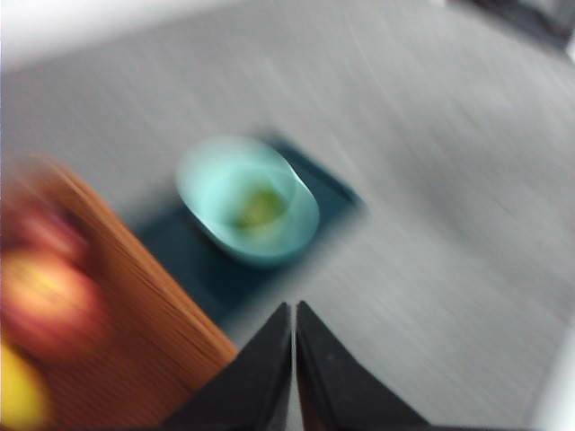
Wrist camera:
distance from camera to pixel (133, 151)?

It's roughly 53.2 cm from the lens.

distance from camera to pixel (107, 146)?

It's roughly 53.0 cm from the lens.

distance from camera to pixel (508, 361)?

It's roughly 39.3 cm from the lens.

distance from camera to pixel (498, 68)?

It's roughly 79.1 cm from the lens.

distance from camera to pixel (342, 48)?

It's roughly 75.4 cm from the lens.

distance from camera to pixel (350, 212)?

It's roughly 50.3 cm from the lens.

